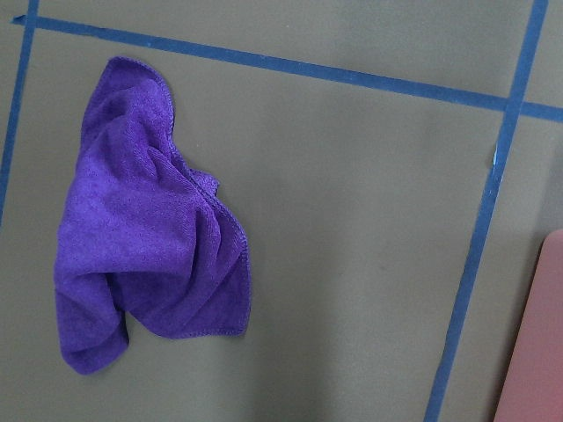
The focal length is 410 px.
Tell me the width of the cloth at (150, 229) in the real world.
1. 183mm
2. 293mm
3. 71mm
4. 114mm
4. 114mm
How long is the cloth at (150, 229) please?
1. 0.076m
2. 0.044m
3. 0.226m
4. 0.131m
3. 0.226m
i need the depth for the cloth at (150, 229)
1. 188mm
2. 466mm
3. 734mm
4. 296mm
4. 296mm
